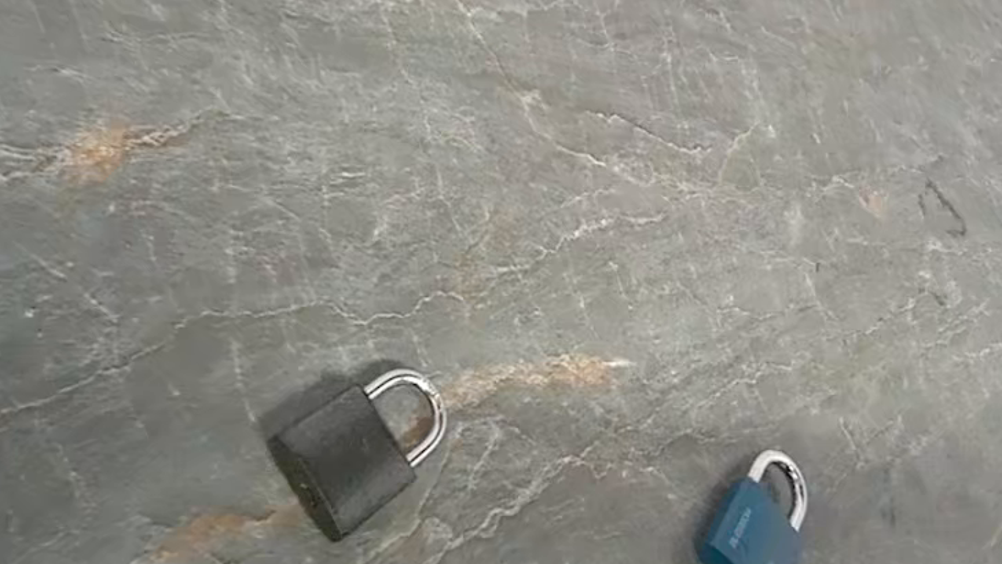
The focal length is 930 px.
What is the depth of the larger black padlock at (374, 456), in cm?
24.8
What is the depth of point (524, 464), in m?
0.31
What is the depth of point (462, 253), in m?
0.32
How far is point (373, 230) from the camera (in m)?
0.30
